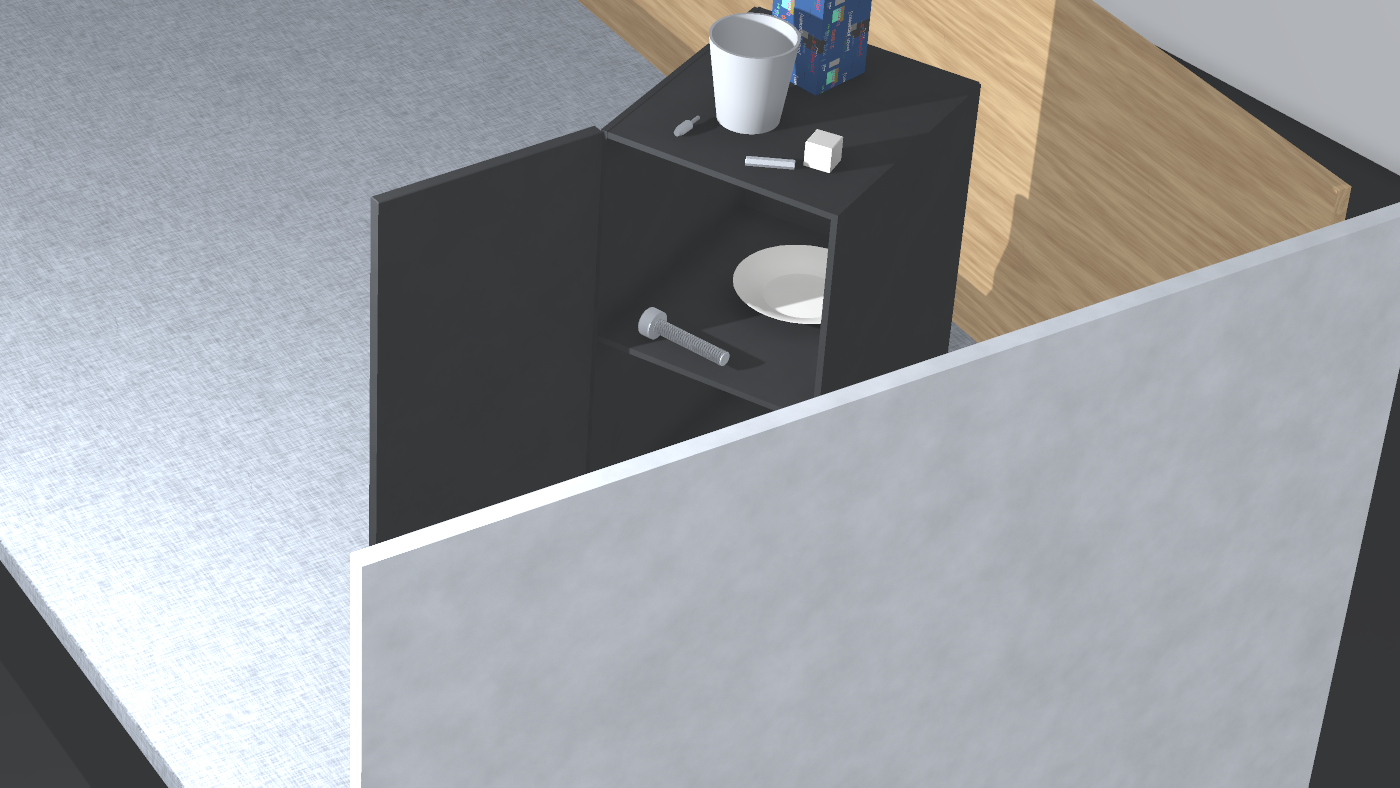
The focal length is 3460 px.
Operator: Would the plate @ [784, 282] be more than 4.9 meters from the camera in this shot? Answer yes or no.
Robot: no
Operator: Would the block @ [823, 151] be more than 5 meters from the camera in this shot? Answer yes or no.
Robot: no
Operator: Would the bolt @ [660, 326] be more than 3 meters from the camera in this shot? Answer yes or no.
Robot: yes
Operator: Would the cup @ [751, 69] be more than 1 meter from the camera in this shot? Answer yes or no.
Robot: yes
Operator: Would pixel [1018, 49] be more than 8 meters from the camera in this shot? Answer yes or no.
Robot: no
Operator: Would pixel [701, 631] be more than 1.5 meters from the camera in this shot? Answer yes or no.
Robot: yes
